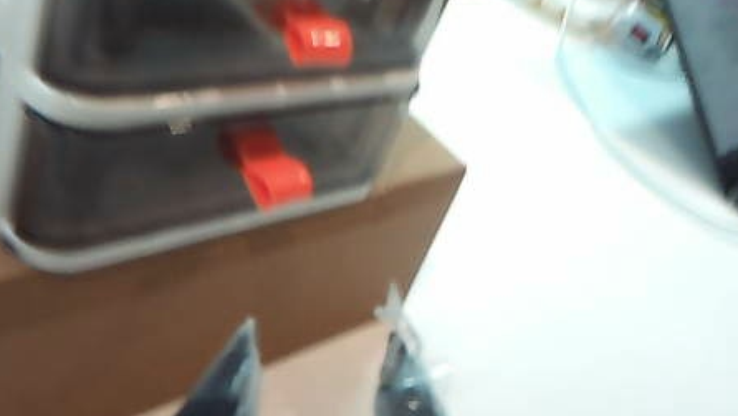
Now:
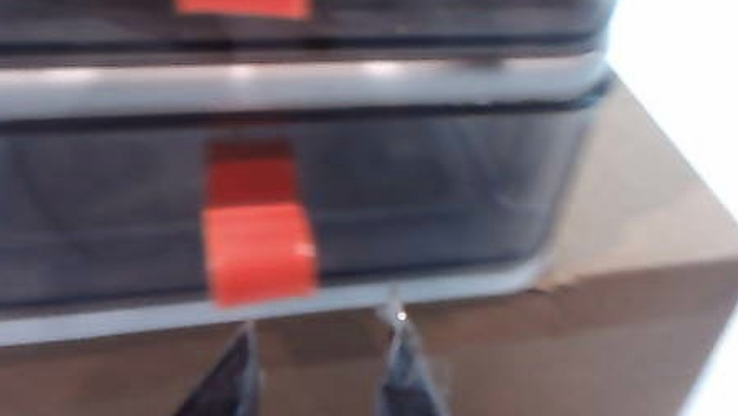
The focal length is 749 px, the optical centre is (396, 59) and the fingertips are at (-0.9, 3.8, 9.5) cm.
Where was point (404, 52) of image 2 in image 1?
[347, 74]
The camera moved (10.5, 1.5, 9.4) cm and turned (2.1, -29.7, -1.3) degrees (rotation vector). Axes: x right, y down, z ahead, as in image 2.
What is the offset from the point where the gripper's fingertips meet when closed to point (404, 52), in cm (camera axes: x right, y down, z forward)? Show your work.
In image 1: (347, 74)
Lens distortion: small
Corrected for the turn = (347, 74) rotated by (-2.1, 29.7, 1.3) degrees = (760, 109)
Disparity in x = 760 - 404 = 356 px
Pixels from centre = 760 - 396 = 364 px
Depth = (focal length * move right - pixels from centre * move ahead) / disparity = (749 * 10.5 - 364 * 9.4) / 356 = (7864.5 - 3421.6) / 356 = 4442.9 / 356 = 12.5 cm
Right of the camera = (x - centre x) * depth / focal length = (404 - 396) * 12.5 / 749 = 0.1 cm
Down from the camera = (y - centre y) * depth / focal length = (52 - 59) * 12.5 / 749 = -0.1 cm
Offset = (right, down, depth) - fingertips = (0.1, -0.1, 12.5) - (-0.9, 3.8, 9.5) = (1.0, -3.9, 3.0) cm
Would the fingertips close on that exact spot? no
